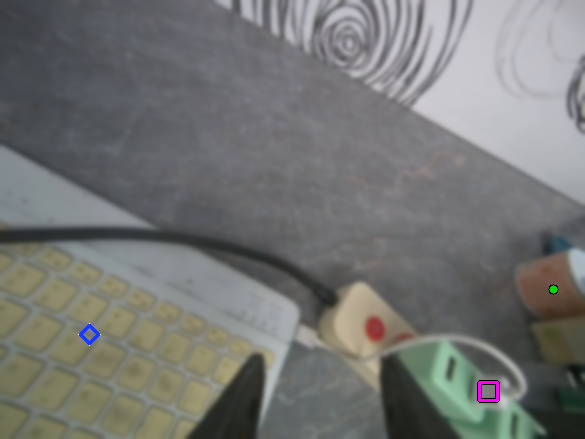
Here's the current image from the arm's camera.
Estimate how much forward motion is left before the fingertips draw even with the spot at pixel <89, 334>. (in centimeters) 3.2
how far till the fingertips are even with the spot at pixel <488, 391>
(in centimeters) 1.6
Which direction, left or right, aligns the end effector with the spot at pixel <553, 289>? right
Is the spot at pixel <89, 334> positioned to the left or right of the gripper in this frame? left
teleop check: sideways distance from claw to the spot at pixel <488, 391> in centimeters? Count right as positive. 8.8
